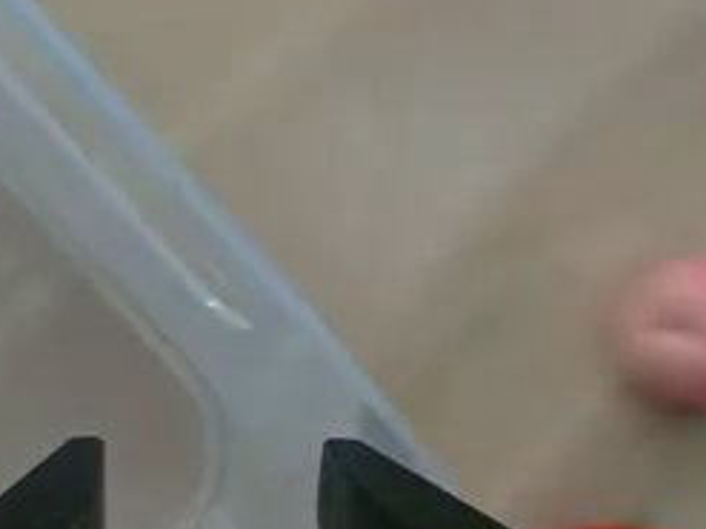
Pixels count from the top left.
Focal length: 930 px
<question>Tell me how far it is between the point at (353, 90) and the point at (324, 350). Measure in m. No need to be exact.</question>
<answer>0.05 m</answer>
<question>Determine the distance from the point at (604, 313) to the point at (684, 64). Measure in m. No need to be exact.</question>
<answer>0.05 m</answer>
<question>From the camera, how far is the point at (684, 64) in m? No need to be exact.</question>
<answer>0.20 m</answer>
